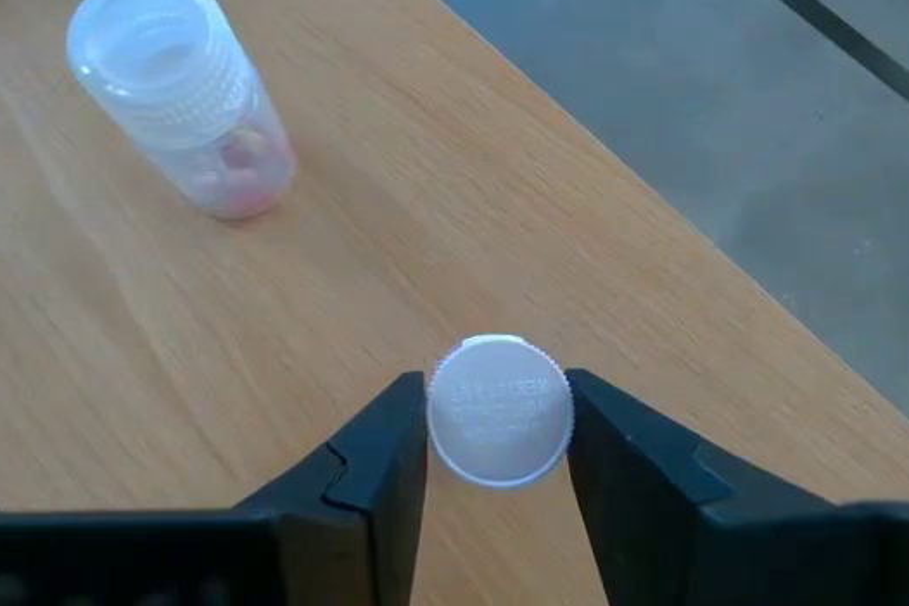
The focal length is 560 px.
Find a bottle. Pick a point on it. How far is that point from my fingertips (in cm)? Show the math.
Where the fingertips would meet: at (503, 393), depth ≈ 10.9 cm
Bottle: at (187, 107), depth ≈ 12.3 cm
Forward = object depth - fingertip depth = 12.3 - 10.9 = 1.4 cm
Right of the fingertips ≈ -6.8 cm
Down from the fingertips ≈ -6.1 cm
Distance = sqrt(forward^2 + right^2 + down^2) = sqrt(1.4^2 + (-6.8)^2 + (-6.1)^2) = 9.2 cm
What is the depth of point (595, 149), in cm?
17.5
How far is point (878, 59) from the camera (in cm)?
138.1
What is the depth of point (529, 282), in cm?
16.4
